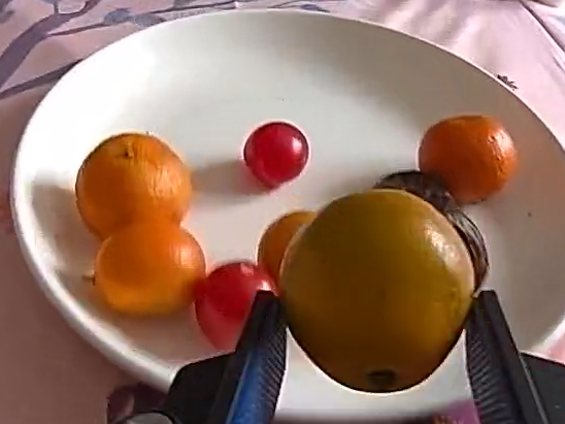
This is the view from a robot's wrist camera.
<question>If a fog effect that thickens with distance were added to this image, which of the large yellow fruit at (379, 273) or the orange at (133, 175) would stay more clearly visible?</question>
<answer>the large yellow fruit</answer>
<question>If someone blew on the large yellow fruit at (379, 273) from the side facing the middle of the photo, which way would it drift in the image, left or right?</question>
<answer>right</answer>
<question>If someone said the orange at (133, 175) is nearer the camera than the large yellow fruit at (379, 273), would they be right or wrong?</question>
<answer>wrong</answer>
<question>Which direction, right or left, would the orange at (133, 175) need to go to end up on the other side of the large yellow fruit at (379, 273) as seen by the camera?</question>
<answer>right</answer>
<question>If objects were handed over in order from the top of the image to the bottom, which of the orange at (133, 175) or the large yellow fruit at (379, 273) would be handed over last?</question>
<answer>the large yellow fruit</answer>
